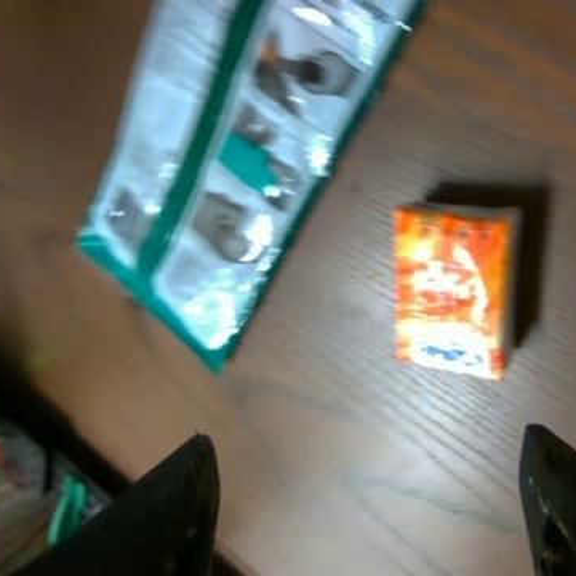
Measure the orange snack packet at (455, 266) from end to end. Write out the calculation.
Real size ≈ 7.4 cm
Edges: (450, 370), (458, 207)
Size in pixels = √((458 - 450)² + (370 - 207)²) = 163 px
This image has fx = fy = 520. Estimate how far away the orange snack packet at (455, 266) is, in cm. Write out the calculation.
Distance from the camera = focal length × real size / size in pixels = 520 × 7.4 / 163 = 23.6 cm
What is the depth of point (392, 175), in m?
0.254
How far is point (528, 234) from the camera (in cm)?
23.2
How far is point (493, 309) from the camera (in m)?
0.220
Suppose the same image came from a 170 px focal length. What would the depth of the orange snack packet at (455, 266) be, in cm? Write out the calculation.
Distance from the camera = focal length × real size / size in pixels = 170 × 7.4 / 163 = 7.7 cm
